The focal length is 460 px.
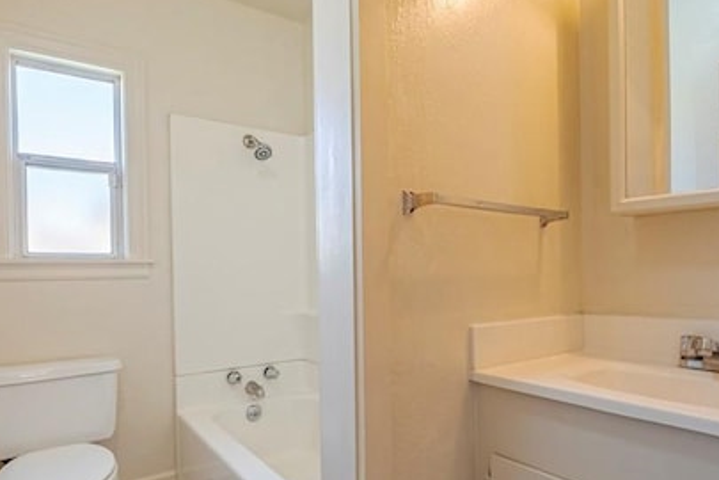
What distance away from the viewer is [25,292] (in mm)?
1861

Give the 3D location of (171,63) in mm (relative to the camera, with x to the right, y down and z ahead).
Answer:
(-944, -864, 2318)

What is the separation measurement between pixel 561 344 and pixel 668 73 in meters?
0.77

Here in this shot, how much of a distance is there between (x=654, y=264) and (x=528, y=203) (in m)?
0.38

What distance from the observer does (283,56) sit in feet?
8.82

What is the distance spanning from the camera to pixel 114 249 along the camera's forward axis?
212cm

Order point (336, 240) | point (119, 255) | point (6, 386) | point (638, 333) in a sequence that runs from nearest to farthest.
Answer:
point (336, 240) < point (638, 333) < point (6, 386) < point (119, 255)

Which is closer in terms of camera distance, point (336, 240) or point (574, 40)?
point (336, 240)

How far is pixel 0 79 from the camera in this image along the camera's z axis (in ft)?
6.22

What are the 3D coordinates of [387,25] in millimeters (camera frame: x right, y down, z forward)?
(55, -439, 1002)

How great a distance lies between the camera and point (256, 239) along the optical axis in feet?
8.08

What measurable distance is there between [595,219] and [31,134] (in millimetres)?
2269

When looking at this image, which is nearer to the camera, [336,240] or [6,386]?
[336,240]

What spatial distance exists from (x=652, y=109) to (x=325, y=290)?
40.0 inches

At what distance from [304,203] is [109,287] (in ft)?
3.64

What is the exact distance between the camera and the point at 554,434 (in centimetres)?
96

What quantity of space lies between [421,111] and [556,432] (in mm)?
756

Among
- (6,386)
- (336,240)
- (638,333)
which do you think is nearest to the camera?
(336,240)

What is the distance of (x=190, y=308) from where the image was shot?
224 cm

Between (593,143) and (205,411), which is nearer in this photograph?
(593,143)

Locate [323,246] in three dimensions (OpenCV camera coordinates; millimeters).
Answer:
(-83, 19, 1018)

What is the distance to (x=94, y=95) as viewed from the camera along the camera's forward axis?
2166mm

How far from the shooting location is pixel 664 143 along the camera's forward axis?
4.16 ft
